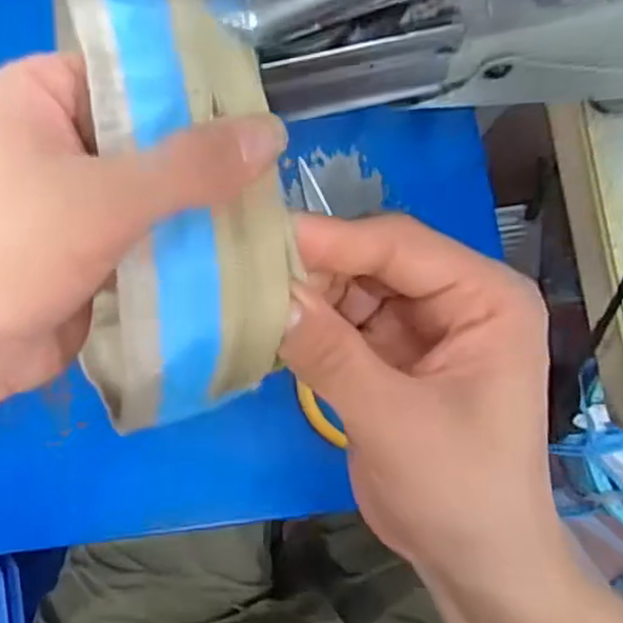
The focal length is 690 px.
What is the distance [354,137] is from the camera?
1.632ft

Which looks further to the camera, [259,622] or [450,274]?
[259,622]

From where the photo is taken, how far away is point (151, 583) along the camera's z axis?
0.480 meters

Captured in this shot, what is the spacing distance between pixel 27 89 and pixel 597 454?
33.73 inches

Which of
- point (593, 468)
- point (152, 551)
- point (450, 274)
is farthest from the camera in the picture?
point (593, 468)

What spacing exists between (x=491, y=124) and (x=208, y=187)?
2.005 ft

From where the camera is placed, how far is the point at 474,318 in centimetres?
23.2

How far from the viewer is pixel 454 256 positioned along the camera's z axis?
0.233m

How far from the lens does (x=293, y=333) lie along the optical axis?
0.224m

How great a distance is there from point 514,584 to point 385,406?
70 millimetres

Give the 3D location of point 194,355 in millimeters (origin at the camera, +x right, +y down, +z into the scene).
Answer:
(-37, 14, 212)

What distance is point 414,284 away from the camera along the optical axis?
0.233 meters

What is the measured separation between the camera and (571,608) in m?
0.243

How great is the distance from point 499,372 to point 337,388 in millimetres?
49

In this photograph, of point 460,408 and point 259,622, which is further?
point 259,622

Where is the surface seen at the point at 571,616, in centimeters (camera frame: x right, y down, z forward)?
(8.2, 9.9, 24.3)

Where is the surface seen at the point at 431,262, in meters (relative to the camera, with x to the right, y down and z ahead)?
(0.036, -0.015, 0.232)

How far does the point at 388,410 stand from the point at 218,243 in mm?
73

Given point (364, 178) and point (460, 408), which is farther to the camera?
point (364, 178)

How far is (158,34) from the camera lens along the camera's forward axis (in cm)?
22.0

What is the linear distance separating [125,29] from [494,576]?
20.8 cm

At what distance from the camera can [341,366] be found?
0.728 ft

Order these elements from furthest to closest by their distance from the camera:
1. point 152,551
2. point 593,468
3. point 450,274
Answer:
point 593,468
point 152,551
point 450,274
